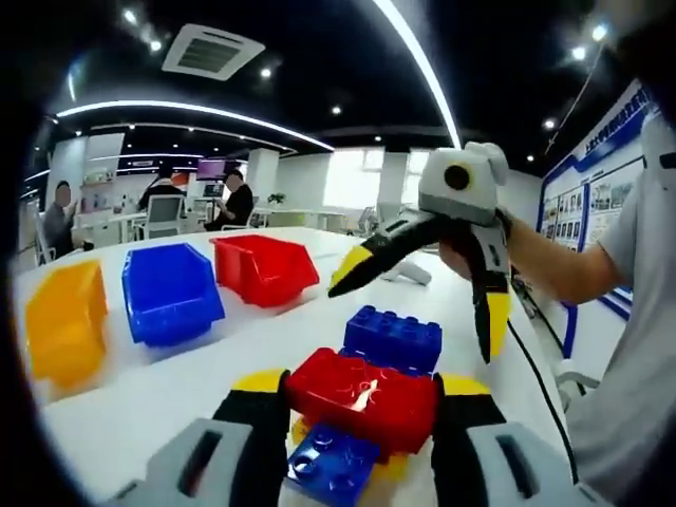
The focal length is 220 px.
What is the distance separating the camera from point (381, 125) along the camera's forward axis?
12.027 feet

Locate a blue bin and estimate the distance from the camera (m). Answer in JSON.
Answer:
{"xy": [168, 294], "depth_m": 0.250}

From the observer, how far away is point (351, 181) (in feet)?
16.932

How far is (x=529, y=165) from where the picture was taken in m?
3.292

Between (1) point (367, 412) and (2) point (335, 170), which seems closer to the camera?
(1) point (367, 412)

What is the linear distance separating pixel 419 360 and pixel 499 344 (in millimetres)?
55

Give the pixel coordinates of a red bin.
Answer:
(263, 268)

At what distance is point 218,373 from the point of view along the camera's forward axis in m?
0.161

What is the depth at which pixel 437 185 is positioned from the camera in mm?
180

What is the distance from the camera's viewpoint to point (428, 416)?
7.4 cm

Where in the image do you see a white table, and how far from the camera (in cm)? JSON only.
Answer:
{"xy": [317, 316], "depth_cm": 30.2}

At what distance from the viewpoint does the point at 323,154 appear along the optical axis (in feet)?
16.823

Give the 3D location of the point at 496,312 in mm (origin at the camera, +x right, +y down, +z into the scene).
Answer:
(94, 26, 124)

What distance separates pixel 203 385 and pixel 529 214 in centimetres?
536.5

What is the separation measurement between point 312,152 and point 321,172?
2.232ft

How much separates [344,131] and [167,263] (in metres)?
4.751

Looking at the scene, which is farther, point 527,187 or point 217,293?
point 527,187

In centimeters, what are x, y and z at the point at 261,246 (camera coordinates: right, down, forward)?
(-17.9, -5.1, 40.0)

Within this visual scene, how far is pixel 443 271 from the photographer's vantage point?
676 mm

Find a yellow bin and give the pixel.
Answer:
[64,323]

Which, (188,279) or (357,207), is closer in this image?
(188,279)

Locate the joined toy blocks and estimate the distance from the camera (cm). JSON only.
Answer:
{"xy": [364, 397], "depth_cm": 8.1}
